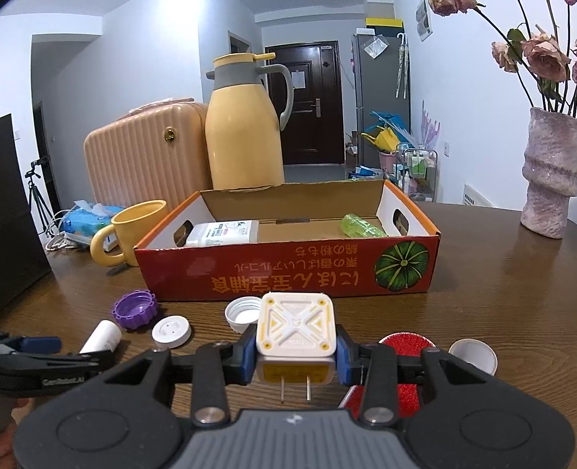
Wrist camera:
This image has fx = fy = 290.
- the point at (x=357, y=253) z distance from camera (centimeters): 27.3
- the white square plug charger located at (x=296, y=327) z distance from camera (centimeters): 12.6
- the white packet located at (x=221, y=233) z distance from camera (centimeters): 33.1
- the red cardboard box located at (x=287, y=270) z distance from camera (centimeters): 28.6
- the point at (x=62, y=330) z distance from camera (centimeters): 27.1
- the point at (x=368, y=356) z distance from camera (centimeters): 9.4
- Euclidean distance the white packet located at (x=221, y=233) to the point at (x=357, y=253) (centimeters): 15.7
